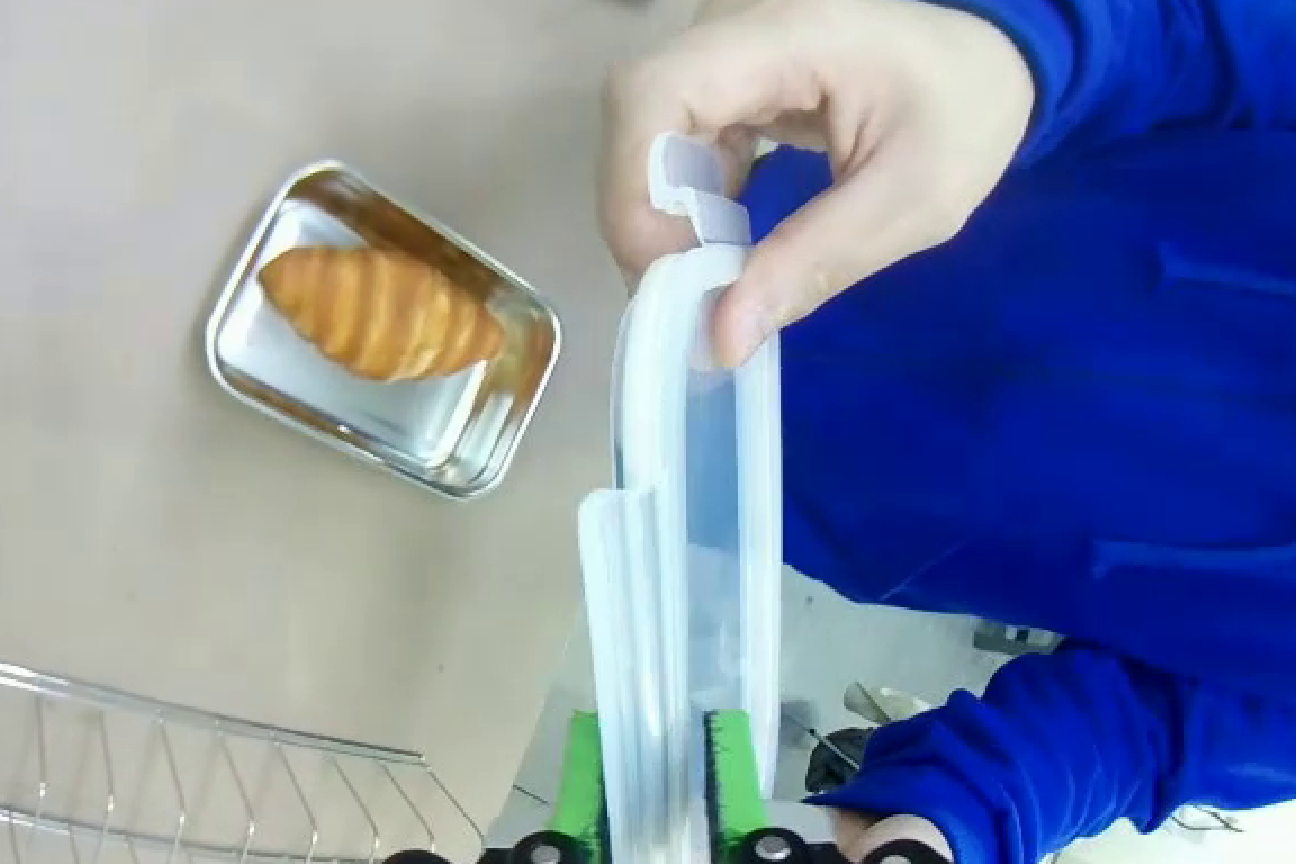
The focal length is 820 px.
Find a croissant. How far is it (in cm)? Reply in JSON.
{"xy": [379, 311], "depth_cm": 41.5}
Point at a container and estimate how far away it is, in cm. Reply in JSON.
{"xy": [444, 435], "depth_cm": 49.1}
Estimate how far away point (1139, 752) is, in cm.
38.2
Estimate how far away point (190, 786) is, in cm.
42.6
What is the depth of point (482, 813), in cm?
57.0
